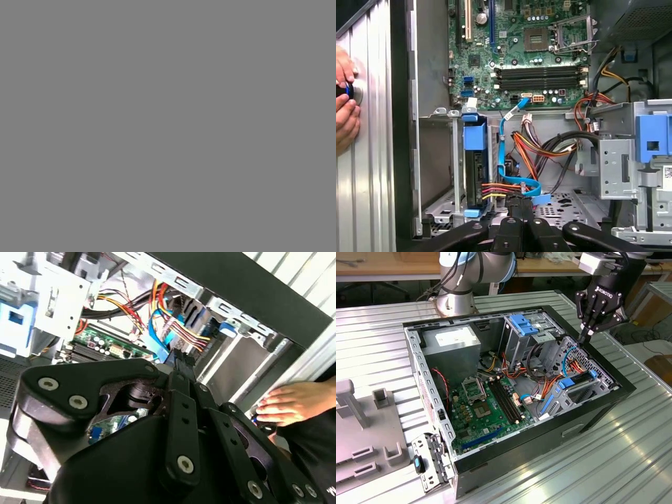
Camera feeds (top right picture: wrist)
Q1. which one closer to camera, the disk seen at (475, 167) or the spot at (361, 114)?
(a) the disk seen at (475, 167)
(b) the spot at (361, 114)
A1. a

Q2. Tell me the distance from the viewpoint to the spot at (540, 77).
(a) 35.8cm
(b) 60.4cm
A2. a

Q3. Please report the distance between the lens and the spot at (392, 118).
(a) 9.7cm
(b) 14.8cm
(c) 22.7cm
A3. c

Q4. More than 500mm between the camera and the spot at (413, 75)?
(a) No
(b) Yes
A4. a

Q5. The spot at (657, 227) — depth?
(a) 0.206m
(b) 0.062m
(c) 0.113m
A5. a

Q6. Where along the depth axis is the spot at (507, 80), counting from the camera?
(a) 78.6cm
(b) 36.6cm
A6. b

